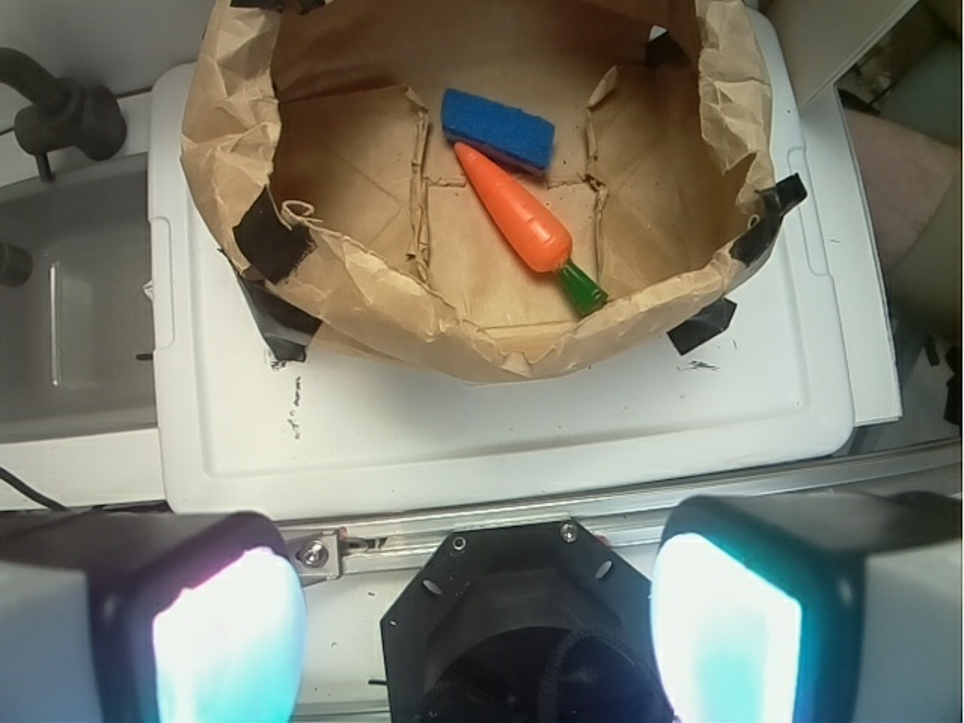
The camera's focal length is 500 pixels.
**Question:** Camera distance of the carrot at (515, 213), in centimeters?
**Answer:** 27.7 cm

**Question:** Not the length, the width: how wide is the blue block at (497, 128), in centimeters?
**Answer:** 3.0 cm

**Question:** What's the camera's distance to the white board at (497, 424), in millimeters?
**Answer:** 285 mm

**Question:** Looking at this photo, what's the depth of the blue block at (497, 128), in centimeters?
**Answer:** 28.0 cm

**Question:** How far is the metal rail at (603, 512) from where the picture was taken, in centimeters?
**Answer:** 27.5 cm

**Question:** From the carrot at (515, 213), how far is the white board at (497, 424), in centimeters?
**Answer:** 11.9 cm

